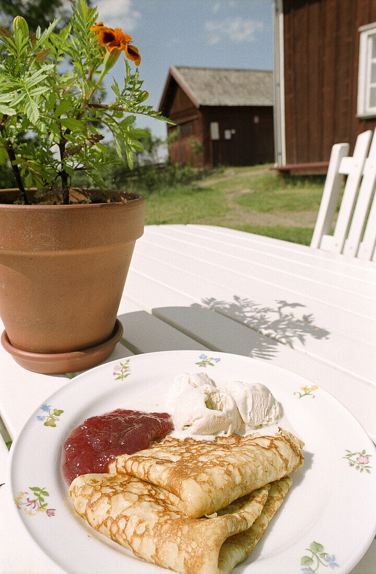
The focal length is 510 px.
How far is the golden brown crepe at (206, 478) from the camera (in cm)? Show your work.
Opposite edges: (110, 471), (303, 459)
Real size ~ 12.3 cm
Apparent size = sqrt((303 - 110)**2 + (471 - 459)**2) = 193 px
Distance from the camera = focal length * real size / apparent size = 510 * 12.3 / 193 = 32.5 cm
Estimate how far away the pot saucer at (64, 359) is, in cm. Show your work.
Opposite edges: (2, 345), (123, 333)
Real size ~ 11.7 cm
Apparent size = sqrt((123 - 2)**2 + (345 - 333)**2) = 122 px
Distance from the camera = focal length * real size / apparent size = 510 * 11.7 / 122 = 48.9 cm
